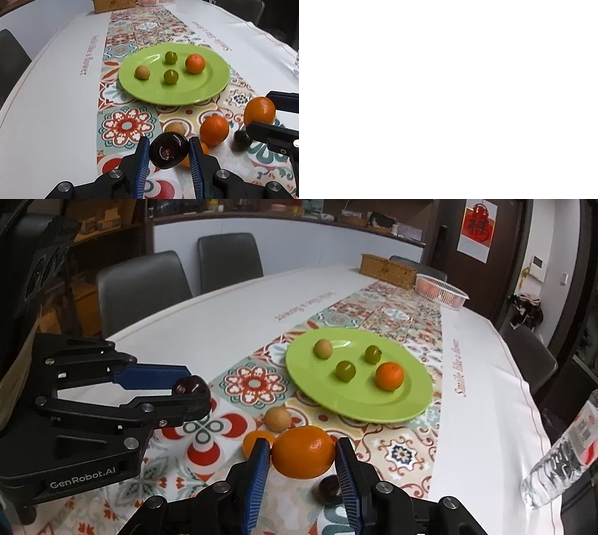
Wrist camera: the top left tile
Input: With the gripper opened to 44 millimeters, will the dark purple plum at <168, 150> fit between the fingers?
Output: yes
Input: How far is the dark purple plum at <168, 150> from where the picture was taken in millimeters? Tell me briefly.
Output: The camera is 112 millimeters from the dark purple plum at <168, 150>.
